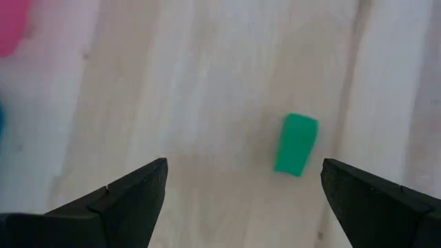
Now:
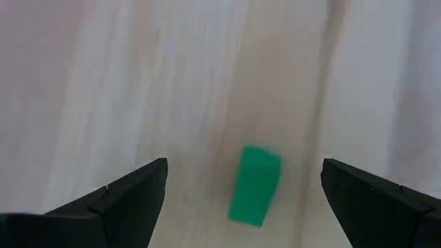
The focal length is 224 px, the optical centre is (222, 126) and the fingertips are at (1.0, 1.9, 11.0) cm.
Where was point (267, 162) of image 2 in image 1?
[305, 126]
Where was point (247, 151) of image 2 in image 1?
[288, 118]
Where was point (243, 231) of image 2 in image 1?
[286, 180]
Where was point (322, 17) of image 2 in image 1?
[350, 13]
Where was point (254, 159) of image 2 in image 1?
[294, 124]
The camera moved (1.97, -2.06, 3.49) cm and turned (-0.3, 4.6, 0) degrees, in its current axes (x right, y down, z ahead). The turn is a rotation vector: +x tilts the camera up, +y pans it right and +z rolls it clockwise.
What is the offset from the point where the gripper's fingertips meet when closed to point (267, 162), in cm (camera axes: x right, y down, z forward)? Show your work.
Same point in image 1: (305, 126)
Lens distortion: small
Without the rotation = (305, 126) rotated by (0.3, -4.6, 0) degrees = (285, 125)
Disparity in y = 125 − 162 = -37 px
Pixels from centre = 125 − 126 = -1 px
Depth = (focal length × move down − pixels from centre × move ahead) / disparity = (224 × (-2.06) − (-1) × 3.49) / (-37) = (-461.44 − (-3.49)) / (-37) = -457.95 / (-37) = 12.4 cm
Right of the camera = (x − centre x) × depth / focal length = (267 − 222) × 12.4 / 224 = 2.5 cm
Down from the camera = (y − centre y) × depth / focal length = (162 − 126) × 12.4 / 224 = 2.0 cm
Offset = (right, down, depth) − fingertips = (2.5, 2.0, 12.4) − (1.0, 1.9, 11.0) = (1.5, 0.1, 1.4) cm
Between the fingers? maybe
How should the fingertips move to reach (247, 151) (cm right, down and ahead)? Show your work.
Same point in image 1: (288, 118)
Lens distortion: small
Without the rotation = (288, 118) rotated by (0.3, -4.6, 0) degrees = (269, 117)
Disparity in y = 117 − 151 = -34 px
Pixels from centre = 117 − 126 = -9 px
Depth = (focal length × move down − pixels from centre × move ahead) / disparity = (224 × (-2.06) − (-9) × 3.49) / (-34) = (-461.44 − (-31.41)) / (-34) = -430.03 / (-34) = 12.6 cm
Right of the camera = (x − centre x) × depth / focal length = (247 − 222) × 12.6 / 224 = 1.4 cm
Down from the camera = (y − centre y) × depth / focal length = (151 − 126) × 12.6 / 224 = 1.4 cm
Offset = (right, down, depth) − fingertips = (1.4, 1.4, 12.6) − (1.0, 1.9, 11.0) = (0.4, -0.5, 1.6) cm
Between the fingers? no
